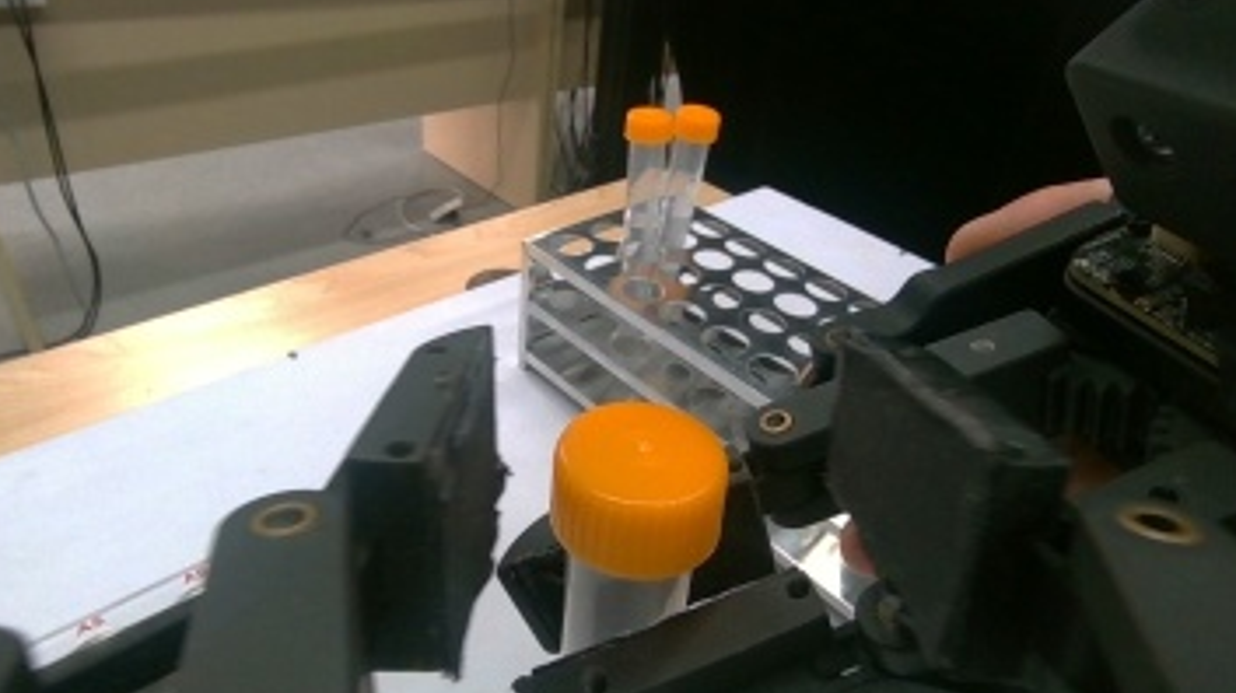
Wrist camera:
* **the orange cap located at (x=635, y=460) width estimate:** 2 cm.
